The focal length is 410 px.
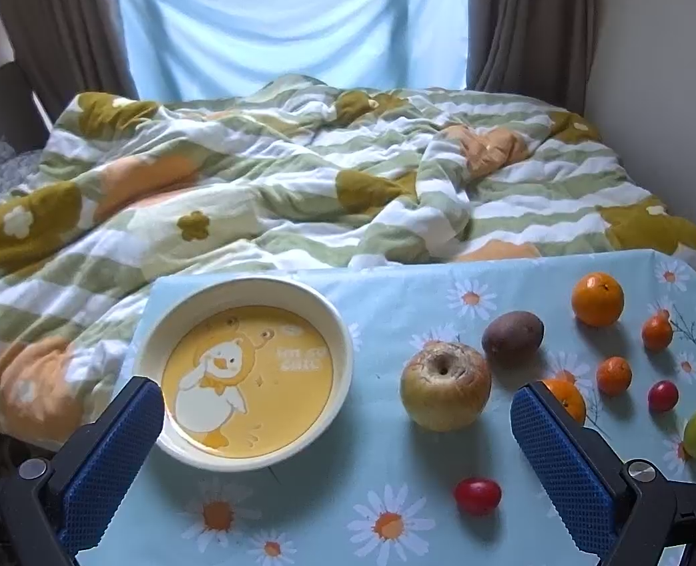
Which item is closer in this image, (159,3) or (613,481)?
(613,481)

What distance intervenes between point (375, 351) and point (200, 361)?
16.8 cm

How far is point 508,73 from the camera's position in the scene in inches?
50.41

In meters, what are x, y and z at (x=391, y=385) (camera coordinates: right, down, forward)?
(0.039, 0.091, 0.359)

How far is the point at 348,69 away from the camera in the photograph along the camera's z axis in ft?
4.67

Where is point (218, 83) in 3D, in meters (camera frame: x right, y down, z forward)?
(-0.506, -0.776, 1.423)

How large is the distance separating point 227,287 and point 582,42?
1440mm

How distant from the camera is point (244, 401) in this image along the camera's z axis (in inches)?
13.58

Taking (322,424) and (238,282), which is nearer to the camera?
(322,424)

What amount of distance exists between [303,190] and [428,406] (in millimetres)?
618

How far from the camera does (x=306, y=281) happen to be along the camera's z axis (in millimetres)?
450

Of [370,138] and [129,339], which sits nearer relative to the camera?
[129,339]

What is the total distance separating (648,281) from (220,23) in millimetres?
1535

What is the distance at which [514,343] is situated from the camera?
13.48 inches

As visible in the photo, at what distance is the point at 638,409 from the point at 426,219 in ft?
1.51

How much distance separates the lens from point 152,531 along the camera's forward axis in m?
0.26

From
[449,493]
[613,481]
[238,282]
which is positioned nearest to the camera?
[613,481]

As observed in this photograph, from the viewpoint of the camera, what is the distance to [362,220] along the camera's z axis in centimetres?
79.8

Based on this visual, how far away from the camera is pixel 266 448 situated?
313 millimetres

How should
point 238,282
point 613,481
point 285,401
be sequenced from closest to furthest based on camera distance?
point 613,481, point 285,401, point 238,282

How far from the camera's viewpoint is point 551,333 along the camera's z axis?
38.3cm

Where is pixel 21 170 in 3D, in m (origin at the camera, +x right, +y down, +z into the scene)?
(-1.027, -0.341, 0.955)

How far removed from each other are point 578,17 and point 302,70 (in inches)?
41.37
